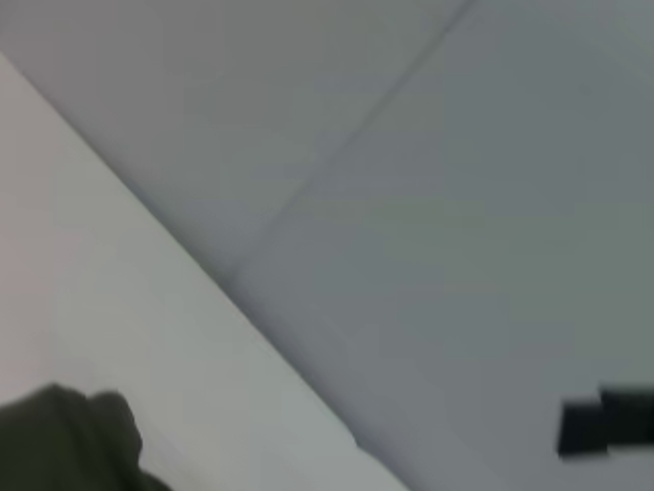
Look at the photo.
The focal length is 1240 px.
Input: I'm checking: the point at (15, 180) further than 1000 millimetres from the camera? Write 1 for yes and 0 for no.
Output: 0
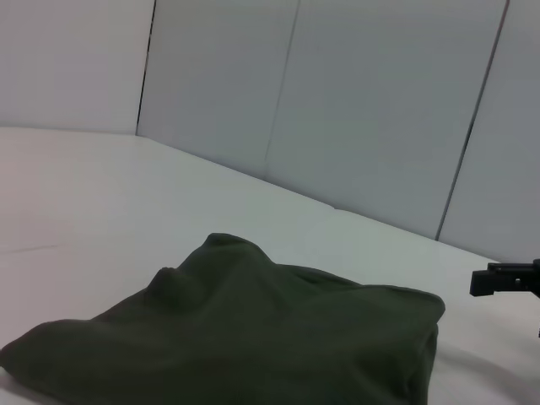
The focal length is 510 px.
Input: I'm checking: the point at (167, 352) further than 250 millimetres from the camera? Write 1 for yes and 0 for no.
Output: 1
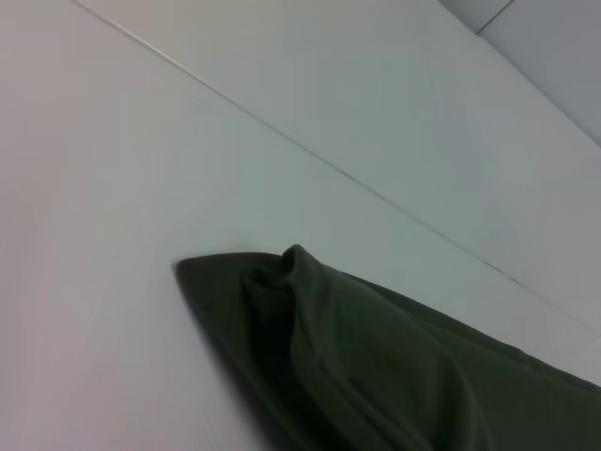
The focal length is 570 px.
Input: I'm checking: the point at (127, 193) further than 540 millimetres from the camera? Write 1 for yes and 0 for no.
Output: 0
